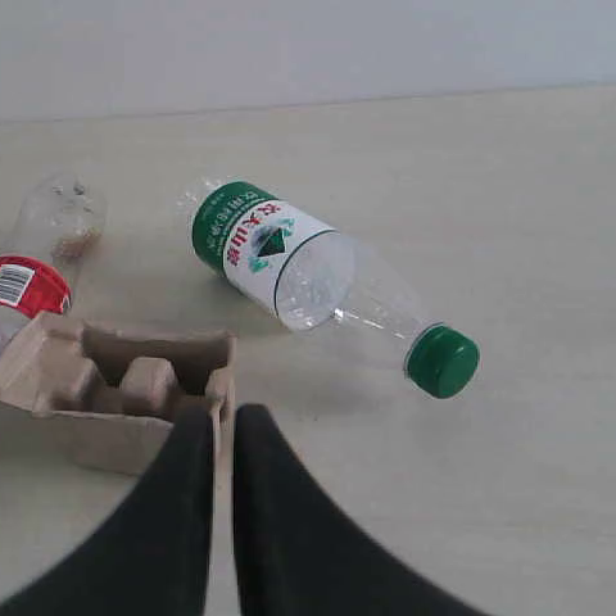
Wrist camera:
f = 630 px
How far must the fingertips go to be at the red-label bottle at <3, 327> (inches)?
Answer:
Distance is 10.4in.
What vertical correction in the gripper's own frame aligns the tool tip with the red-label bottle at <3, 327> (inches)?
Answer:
It's 3.0in down in the gripper's frame.
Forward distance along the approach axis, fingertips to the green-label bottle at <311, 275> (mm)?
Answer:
241mm or so.
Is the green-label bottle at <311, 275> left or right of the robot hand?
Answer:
I'd say right.
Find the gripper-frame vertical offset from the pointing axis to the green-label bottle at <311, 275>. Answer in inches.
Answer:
The gripper should go 2.0in down.
